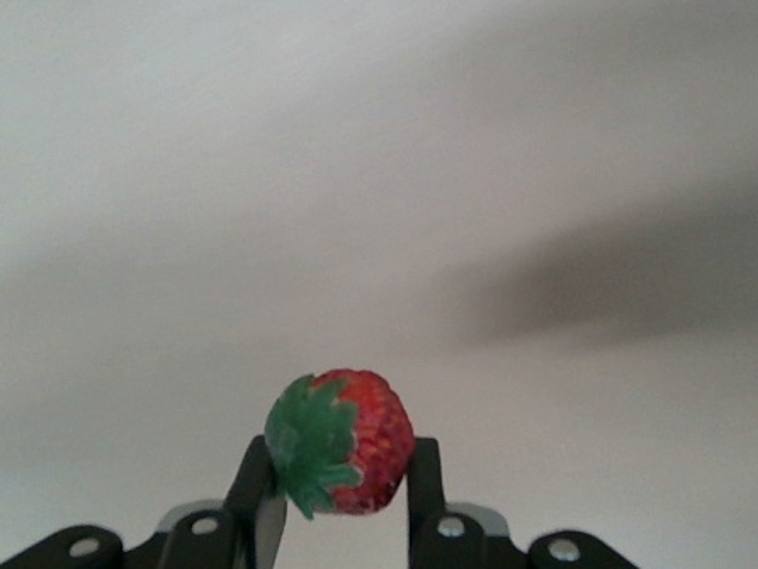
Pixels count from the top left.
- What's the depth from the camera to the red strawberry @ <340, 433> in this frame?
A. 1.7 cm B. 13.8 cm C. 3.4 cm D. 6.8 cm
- B.
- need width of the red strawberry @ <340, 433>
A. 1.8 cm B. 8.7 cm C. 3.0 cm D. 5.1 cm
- C.
